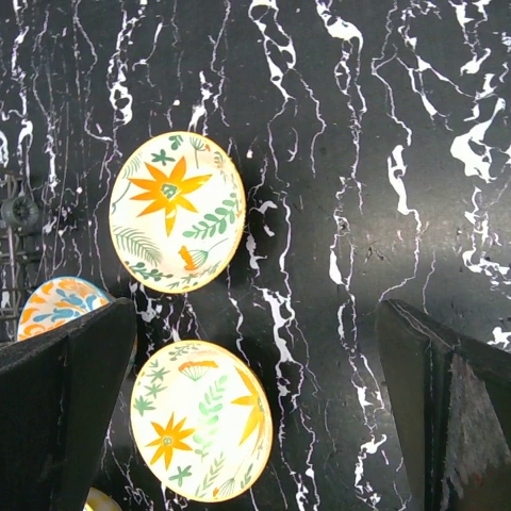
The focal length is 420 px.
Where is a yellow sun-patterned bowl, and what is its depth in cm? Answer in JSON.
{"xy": [177, 201], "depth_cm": 36.5}
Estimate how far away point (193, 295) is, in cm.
37.4
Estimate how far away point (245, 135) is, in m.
0.357
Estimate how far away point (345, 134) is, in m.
0.327
